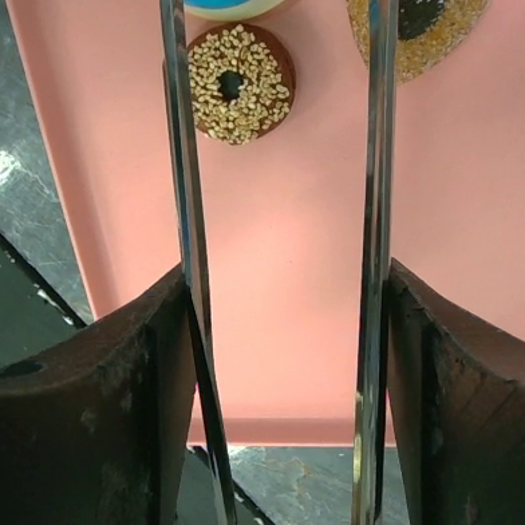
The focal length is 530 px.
After a horizontal flip of this photo, the gripper would be on which side of the heart cookie: left or right?
1. right 2. left
Answer: 1
Should the operator aim the camera further right or left to push the heart cookie out of the frame sooner?
1. right 2. left
Answer: 2
